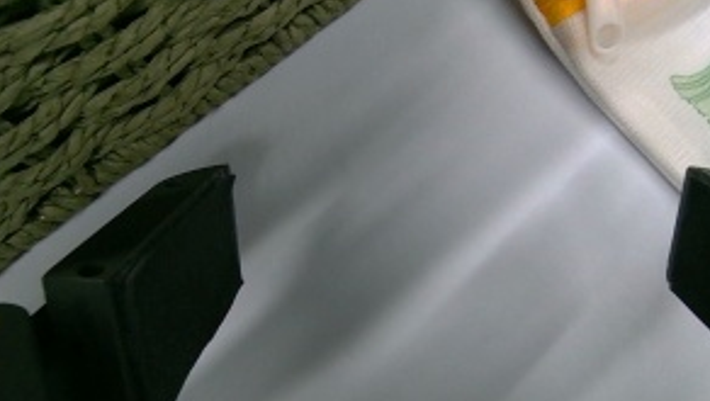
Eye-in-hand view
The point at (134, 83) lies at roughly 10 cm from the camera.
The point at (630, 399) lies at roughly 12 cm from the camera.
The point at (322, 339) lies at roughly 12 cm from the camera.
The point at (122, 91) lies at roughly 10 cm from the camera.
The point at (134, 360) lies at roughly 7 cm from the camera.
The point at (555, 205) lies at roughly 12 cm from the camera.
